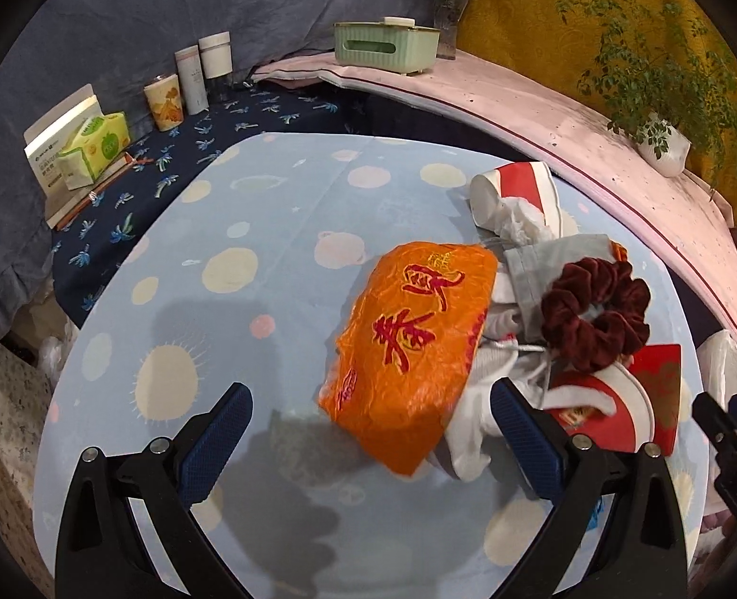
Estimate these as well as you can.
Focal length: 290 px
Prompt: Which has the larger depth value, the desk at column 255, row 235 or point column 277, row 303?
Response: the desk at column 255, row 235

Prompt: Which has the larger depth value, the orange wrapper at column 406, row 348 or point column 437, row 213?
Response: point column 437, row 213

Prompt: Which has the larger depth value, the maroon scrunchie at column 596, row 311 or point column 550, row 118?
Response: point column 550, row 118

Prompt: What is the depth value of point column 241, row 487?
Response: 13.3 cm

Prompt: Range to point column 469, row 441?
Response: 12.2 cm

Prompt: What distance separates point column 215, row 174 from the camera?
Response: 32.5 cm

